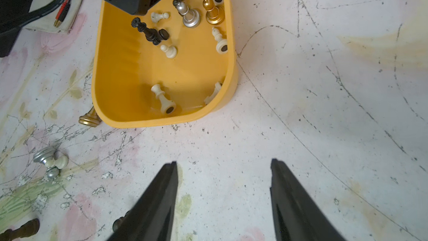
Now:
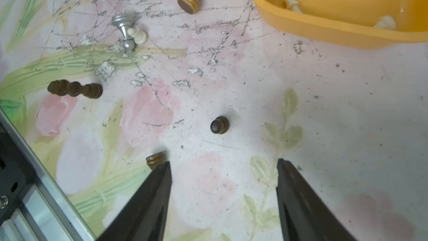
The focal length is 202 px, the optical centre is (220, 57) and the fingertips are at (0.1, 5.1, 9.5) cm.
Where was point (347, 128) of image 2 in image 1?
[220, 181]
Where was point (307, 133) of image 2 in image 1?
[194, 198]
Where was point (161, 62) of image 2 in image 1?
[81, 177]
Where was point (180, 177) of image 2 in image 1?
out of view
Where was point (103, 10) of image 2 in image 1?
[32, 148]
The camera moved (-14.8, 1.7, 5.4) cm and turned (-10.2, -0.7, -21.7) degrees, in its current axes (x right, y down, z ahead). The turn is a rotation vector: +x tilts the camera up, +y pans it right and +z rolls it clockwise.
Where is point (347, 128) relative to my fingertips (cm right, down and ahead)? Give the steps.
Match in image 1: (220, 181)
Lens distortion: small
With the camera's turn undone = (220, 181) rotated by (10.2, 0.7, 21.7) degrees = (187, 129)
Disparity in x = 187 − 347 = -160 px
Pixels from centre = 187 − 220 = -33 px
Depth = (focal length × move right − pixels from centre × move ahead) ÷ disparity = (202 × (-14.8) − (-33) × 5.4) ÷ (-160) = (-2989.6 − (-178.2)) ÷ (-160) = -2811.4 ÷ (-160) = 17.6 cm
Right of the camera ≈ 11.1 cm
Down from the camera ≈ 5.8 cm
From the fingertips = (right, down, depth) − fingertips = (11.1, 5.8, 17.6) − (0.1, 5.1, 9.5) = (11.0, 0.7, 8.1) cm
Between the fingers? no
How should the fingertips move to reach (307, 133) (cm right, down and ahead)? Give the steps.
Match in image 1: (194, 198)
Lens distortion: small
With the camera's turn undone = (194, 198) rotated by (10.2, 0.7, 21.7) degrees = (160, 134)
Disparity in x = 160 − 307 = -147 px
Pixels from centre = 160 − 220 = -60 px
Depth = (focal length × move right − pixels from centre × move ahead) ÷ disparity = (202 × (-14.8) − (-60) × 5.4) ÷ (-147) = (-2989.6 − (-324)) ÷ (-147) = -2665.6 ÷ (-147) = 18.1 cm
Right of the camera ≈ 7.9 cm
Down from the camera ≈ 6.4 cm
From the fingertips = (right, down, depth) − fingertips = (7.9, 6.4, 18.1) − (0.1, 5.1, 9.5) = (7.8, 1.3, 8.6) cm
Between the fingers? no
